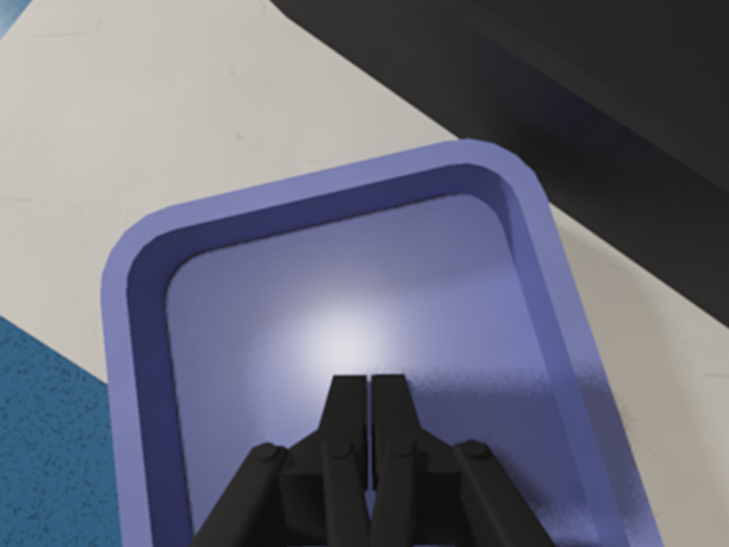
viewer distance to pixel <41, 141>:
17.3 cm.
camera depth of the tray at <367, 298>:
14.7 cm.
pixel <607, 102>/pixel <343, 345> closer to camera:
Pixel <607, 102>.
range to pixel <430, 115>:
16.2 cm.
pixel <72, 438> camera range:
14.6 cm.
pixel <394, 349> distance from viewpoint:
14.2 cm.
estimated 3D distance, pixel <607, 102> to pixel <343, 345>:
9.7 cm.
